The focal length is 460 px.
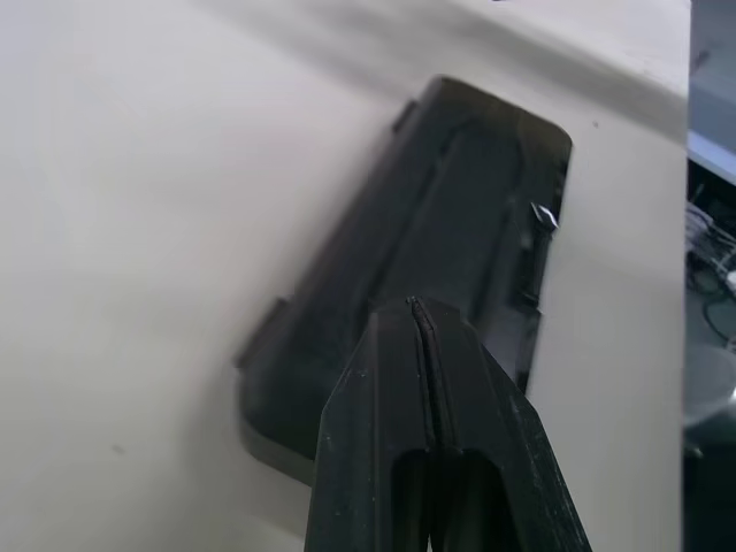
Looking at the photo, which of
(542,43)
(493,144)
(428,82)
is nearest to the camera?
(493,144)

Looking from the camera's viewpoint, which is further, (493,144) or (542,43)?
(542,43)

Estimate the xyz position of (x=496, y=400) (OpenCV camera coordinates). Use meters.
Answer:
(0.018, 0.017, 0.063)

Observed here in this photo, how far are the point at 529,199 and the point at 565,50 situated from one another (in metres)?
0.227

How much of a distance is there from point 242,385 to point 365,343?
70 millimetres

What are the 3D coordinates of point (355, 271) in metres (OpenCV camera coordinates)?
(-0.004, -0.002, 0.153)

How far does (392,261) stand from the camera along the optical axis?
16.0cm

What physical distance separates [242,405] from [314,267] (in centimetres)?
5.2

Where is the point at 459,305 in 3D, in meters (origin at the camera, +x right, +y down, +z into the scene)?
(0.031, 0.009, 0.156)

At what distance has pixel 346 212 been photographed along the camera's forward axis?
19.7 centimetres

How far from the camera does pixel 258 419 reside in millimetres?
121

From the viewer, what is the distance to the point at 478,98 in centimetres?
23.2

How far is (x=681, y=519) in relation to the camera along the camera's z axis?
0.165 m

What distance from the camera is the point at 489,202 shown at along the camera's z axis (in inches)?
7.48

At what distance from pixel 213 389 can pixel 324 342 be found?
39 millimetres

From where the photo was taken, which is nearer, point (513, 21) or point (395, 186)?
point (395, 186)

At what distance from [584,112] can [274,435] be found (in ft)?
0.985

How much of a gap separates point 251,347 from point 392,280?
52 mm

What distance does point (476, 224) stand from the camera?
0.594ft

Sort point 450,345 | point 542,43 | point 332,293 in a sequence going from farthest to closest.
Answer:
point 542,43 > point 332,293 > point 450,345

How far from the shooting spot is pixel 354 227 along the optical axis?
16.6 centimetres

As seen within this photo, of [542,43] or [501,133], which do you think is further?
[542,43]

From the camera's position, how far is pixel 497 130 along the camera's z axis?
22.1 cm
